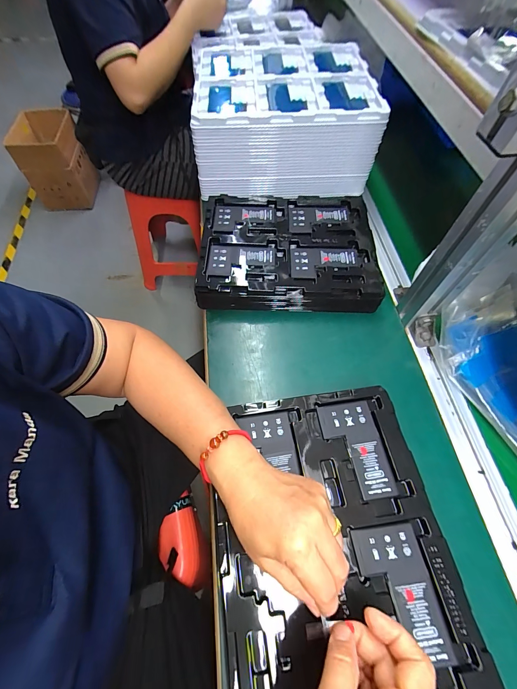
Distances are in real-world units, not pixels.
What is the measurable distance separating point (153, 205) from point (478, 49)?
0.932m

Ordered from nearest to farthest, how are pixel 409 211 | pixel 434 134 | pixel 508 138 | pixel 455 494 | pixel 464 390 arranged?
pixel 508 138
pixel 455 494
pixel 464 390
pixel 434 134
pixel 409 211

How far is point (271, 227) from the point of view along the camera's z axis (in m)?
0.508

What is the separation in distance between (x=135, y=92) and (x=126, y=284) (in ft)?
2.779

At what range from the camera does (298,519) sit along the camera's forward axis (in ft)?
0.767

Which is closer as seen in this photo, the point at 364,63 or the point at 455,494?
the point at 455,494

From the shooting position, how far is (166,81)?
0.733 metres

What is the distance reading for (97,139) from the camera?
88.6 centimetres

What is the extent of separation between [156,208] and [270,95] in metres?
0.630

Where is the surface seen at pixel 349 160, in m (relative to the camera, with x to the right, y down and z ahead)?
(0.161, -0.331, 0.547)

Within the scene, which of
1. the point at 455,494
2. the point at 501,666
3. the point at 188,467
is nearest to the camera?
the point at 501,666

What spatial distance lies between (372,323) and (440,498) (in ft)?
0.794

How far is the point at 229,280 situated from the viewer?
446 mm

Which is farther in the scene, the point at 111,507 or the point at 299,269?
the point at 299,269

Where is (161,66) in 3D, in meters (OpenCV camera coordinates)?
(-0.237, -0.673, 0.715)

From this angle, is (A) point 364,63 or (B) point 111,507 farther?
(A) point 364,63

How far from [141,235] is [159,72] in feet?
1.893

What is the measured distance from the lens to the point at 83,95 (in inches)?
31.22

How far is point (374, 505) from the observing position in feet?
1.046

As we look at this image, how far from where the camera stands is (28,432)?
22.6 centimetres

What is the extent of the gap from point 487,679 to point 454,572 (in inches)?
2.74

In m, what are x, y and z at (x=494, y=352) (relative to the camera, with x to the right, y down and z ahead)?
(0.310, 0.010, 0.412)

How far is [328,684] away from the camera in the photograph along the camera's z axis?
0.197 meters
